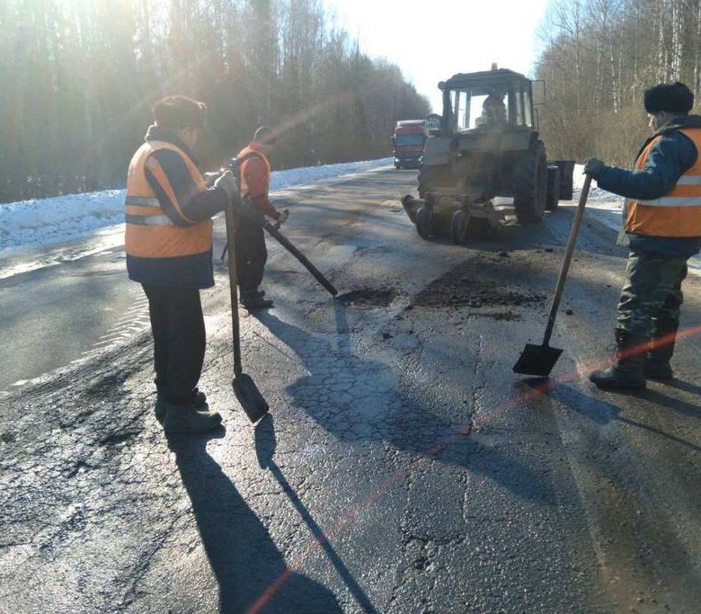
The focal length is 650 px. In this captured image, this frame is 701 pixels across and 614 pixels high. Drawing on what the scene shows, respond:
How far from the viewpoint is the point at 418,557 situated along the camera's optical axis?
8.47 feet

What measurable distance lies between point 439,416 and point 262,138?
3.77 meters

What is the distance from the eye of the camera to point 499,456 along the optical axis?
11.0 feet

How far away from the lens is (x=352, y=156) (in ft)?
172

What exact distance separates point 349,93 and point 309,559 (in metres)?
56.3

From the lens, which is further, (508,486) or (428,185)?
(428,185)

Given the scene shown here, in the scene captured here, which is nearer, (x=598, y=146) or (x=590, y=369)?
(x=590, y=369)

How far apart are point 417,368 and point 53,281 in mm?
5158

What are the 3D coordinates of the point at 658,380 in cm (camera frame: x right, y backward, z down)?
(204, -432, 49)

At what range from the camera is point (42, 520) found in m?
2.89

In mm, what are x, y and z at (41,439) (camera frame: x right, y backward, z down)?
(-1733, -3646, 741)

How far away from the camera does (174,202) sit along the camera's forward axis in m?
3.48

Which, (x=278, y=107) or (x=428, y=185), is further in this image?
(x=278, y=107)

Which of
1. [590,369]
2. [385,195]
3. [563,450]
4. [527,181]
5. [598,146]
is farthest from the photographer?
[598,146]

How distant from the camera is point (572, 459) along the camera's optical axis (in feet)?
10.9

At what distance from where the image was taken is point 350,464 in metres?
3.32

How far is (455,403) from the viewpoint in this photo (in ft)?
13.2

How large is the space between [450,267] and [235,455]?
504 cm

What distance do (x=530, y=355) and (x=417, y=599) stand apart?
235cm

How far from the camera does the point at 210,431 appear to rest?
3745 millimetres

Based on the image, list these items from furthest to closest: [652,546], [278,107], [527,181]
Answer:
[278,107], [527,181], [652,546]

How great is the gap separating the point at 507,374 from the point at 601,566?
6.76ft

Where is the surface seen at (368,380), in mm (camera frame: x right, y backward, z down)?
(120, -4450, 504)
